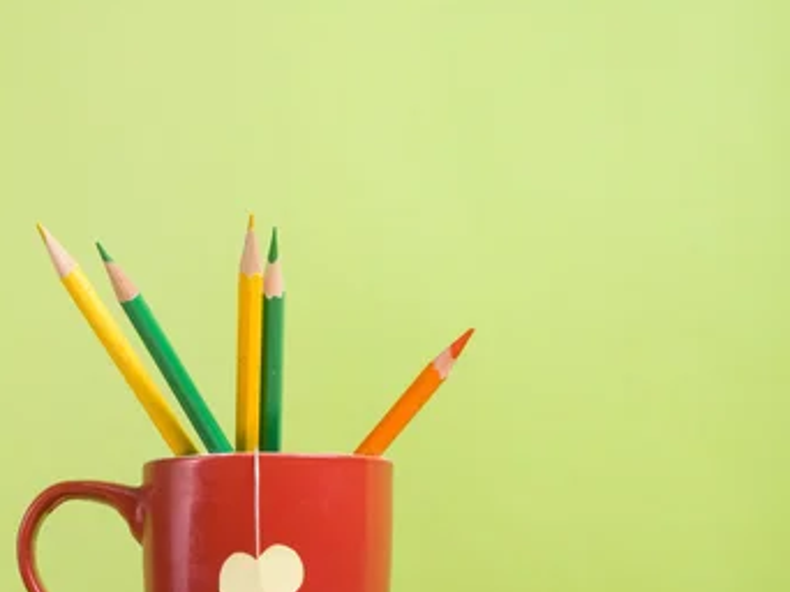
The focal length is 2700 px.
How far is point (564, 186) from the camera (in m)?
1.047
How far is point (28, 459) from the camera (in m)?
1.072
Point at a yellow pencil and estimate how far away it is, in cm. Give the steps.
Position in the image: (250, 345)
Edges: (248, 449), (252, 216)
Apparent size = √((252 − 248)² + (449 − 216)²) = 233 px
True size ≈ 8.1 cm
Distance = focal length × true size / apparent size = 2700 × 8.1 / 233 = 93.9 cm
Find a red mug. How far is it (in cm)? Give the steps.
Position in the image: (252, 526)
Edges: (21, 567), (386, 581)
Apparent size = √((386 − 21)² + (581 − 567)²) = 365 px
True size ≈ 12.5 cm
Distance = focal length × true size / apparent size = 2700 × 12.5 / 365 = 92.5 cm
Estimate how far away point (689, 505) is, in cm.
102.9
